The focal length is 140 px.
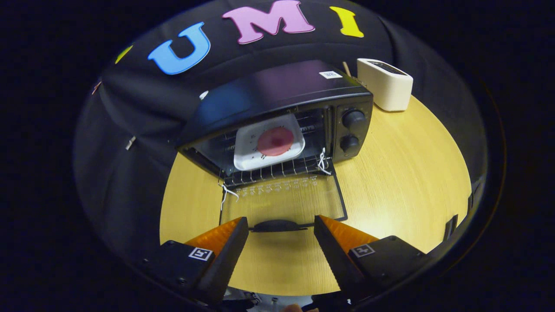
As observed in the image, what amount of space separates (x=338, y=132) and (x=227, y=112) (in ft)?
0.568

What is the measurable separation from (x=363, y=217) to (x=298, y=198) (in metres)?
0.150

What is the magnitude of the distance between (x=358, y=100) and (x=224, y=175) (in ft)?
1.007

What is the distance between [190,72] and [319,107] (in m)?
0.691

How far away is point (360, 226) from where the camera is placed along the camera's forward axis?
21.2 centimetres

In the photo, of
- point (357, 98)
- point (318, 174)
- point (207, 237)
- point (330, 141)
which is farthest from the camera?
point (318, 174)

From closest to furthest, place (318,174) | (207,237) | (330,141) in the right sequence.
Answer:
(207,237)
(330,141)
(318,174)

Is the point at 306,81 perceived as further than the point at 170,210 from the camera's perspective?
No

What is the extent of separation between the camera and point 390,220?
0.191m

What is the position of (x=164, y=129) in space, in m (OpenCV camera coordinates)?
(-0.716, -0.198, 0.602)

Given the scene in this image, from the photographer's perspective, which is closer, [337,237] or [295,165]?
[337,237]

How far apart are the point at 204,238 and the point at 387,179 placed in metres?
0.351

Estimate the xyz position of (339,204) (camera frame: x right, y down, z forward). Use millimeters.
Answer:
(118, 109, 254)

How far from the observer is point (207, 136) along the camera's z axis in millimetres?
174

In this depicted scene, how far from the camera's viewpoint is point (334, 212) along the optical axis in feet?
0.812

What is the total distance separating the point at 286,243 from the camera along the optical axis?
0.768 ft

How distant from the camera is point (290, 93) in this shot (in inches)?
6.68

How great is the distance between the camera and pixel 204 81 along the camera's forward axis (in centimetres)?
50.8

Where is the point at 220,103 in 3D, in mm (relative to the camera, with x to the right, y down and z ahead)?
(-109, -111, 215)

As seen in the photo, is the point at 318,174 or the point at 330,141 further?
the point at 318,174

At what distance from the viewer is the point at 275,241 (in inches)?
9.59

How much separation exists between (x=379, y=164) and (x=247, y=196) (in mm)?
335

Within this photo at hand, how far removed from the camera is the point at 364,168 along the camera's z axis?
0.284m
